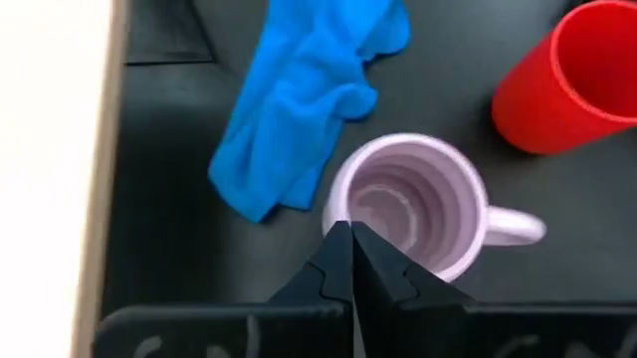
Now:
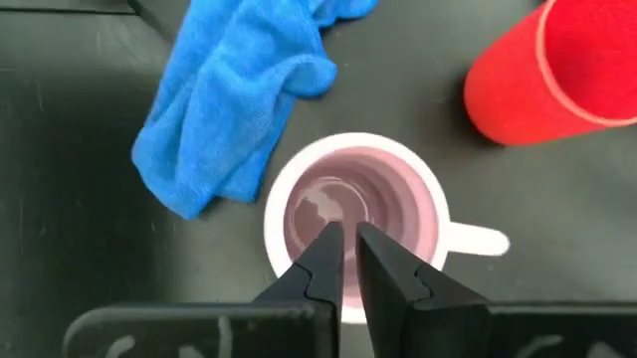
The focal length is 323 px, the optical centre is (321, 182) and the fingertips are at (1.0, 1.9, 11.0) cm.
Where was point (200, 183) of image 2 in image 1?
[265, 192]
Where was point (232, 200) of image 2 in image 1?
[291, 207]
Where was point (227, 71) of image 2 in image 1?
[287, 101]
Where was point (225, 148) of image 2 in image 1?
[285, 164]
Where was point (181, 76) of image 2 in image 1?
[250, 107]
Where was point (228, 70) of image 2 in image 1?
[288, 100]
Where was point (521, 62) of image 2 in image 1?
[540, 74]
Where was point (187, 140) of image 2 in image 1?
[255, 157]
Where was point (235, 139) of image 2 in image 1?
[293, 156]
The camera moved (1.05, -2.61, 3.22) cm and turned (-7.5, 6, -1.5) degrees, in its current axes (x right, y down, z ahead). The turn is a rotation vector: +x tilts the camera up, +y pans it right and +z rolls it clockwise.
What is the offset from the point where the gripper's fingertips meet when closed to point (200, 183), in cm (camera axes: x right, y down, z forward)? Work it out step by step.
In image 1: (265, 192)
Lens distortion: small
With the camera's turn undone = (265, 192) rotated by (7.5, -6, 1.5) degrees = (229, 147)
Shift in y = 147 − 183 = -36 px
Pixels from centre = 147 − 182 = -35 px
Depth = (focal length × move down − pixels from centre × move ahead) ÷ shift = (323 × (-2.61) − (-35) × 3.22) ÷ (-36) = (-843.03 − (-112.7)) ÷ (-36) = -730.33 ÷ (-36) = 20.3 cm
Right of the camera = (x − centre x) × depth ÷ focal length = (200 − 321) × 20.3 ÷ 323 = -7.6 cm
Down from the camera = (y − centre y) × depth ÷ focal length = (183 − 182) × 20.3 ÷ 323 = 0.1 cm
Offset = (right, down, depth) − fingertips = (-7.6, 0.1, 20.3) − (1.0, 1.9, 11.0) = (-8.6, -1.8, 9.3) cm
Between the fingers? no
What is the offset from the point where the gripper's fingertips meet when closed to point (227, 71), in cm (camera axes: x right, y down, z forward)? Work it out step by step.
In image 1: (287, 101)
Lens distortion: small
With the camera's turn undone = (287, 101) rotated by (7.5, -6, 1.5) degrees = (253, 51)
Shift in x = 253 − 227 = 26 px
Pixels from centre = 253 − 321 = -68 px
Depth = (focal length × move right − pixels from centre × move ahead) ÷ shift = (323 × 1.05 − (-68) × 3.22) ÷ 26 = (339.15 − (-218.96)) ÷ 26 = 558.11 ÷ 26 = 21.5 cm
Right of the camera = (x − centre x) × depth ÷ focal length = (227 − 321) × 21.5 ÷ 323 = -6.3 cm
Down from the camera = (y − centre y) × depth ÷ focal length = (71 − 182) × 21.5 ÷ 323 = -7.4 cm
Offset = (right, down, depth) − fingertips = (-6.3, -7.4, 21.5) − (1.0, 1.9, 11.0) = (-7.3, -9.3, 10.5) cm
Between the fingers? no
